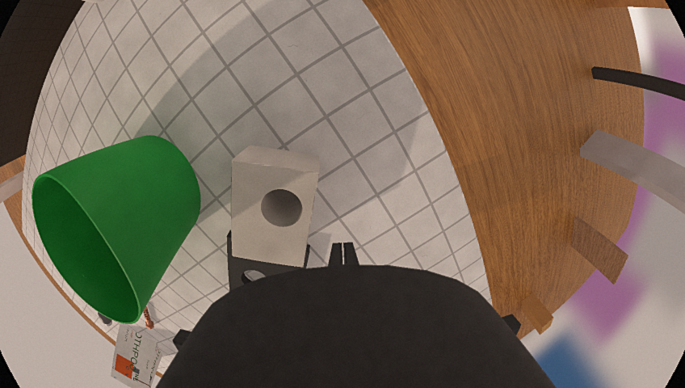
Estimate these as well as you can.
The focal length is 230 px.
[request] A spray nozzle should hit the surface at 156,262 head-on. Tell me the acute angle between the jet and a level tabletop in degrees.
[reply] 2 deg
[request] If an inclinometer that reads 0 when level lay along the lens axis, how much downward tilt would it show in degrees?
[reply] 65 deg
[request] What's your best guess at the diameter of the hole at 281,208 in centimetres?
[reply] 2.4 centimetres
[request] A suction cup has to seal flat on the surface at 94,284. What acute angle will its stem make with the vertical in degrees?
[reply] 88 deg
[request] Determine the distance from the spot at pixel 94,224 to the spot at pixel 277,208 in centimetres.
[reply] 11.1 centimetres
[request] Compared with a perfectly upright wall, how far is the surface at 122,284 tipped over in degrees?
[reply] 2 deg
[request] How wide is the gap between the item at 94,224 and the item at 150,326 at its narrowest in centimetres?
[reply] 11.9 centimetres
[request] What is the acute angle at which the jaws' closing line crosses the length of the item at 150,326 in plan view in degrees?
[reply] 65 deg
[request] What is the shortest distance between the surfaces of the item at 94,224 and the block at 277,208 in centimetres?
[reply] 3.6 centimetres
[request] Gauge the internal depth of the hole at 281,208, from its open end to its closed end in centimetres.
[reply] 3.3 centimetres
